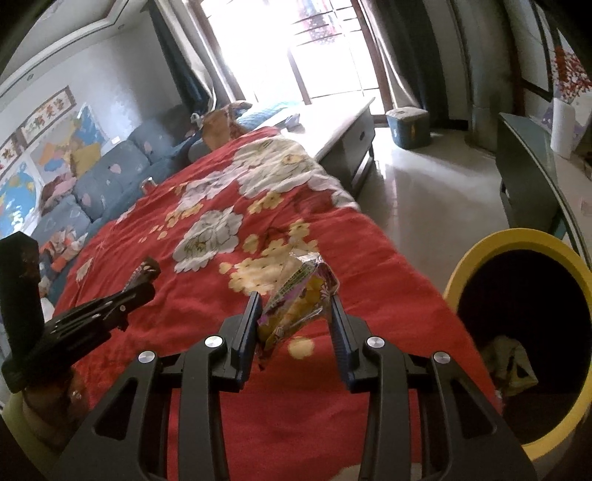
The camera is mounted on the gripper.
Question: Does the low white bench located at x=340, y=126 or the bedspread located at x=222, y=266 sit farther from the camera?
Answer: the low white bench

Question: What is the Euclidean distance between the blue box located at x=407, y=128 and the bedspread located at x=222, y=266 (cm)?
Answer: 155.1 centimeters

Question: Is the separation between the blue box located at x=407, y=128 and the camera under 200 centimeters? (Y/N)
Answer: Y

